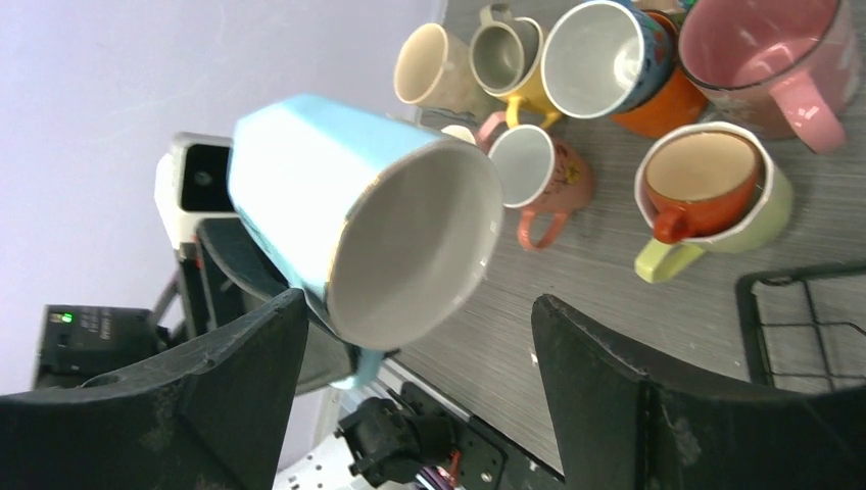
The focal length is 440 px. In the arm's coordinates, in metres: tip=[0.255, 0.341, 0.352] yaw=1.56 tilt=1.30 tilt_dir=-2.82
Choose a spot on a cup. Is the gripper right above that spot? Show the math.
Cup: at (768, 51)
Spot straight below the gripper: (418, 303)
Gap right in the picture ≈ 0.071 m
Gap up in the picture ≈ 0.228 m
Picture right, in the arm's axes = (cos(yaw), sin(yaw)) = (cos(1.56), sin(1.56)) = (0.011, 1.000)
Picture up, in the arm's axes = (-sin(yaw), cos(yaw)) = (-1.000, 0.011)
Move = gap right * picture right + gap up * picture up = 0.071 * (0.011, 1.000) + 0.228 * (-1.000, 0.011) = (-0.227, 0.074) m
Target = tip + move = (0.255, 0.341) + (-0.227, 0.074) = (0.028, 0.415) m
Distance to move = sqrt((-0.227)^2 + 0.074^2) = 0.239 m
Lined up (within 0.02 m)? 0.239 >= 0.02, so no
